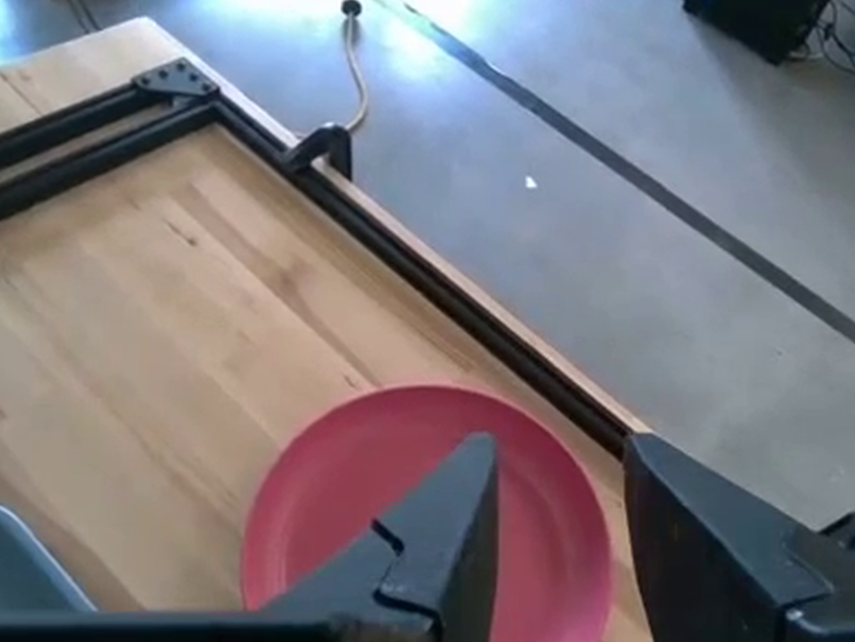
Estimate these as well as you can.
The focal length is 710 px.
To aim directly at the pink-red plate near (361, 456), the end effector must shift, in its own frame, down.
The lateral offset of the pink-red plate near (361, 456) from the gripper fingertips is 4.6 inches to the left.
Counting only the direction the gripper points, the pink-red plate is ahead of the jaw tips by 14.7 inches.
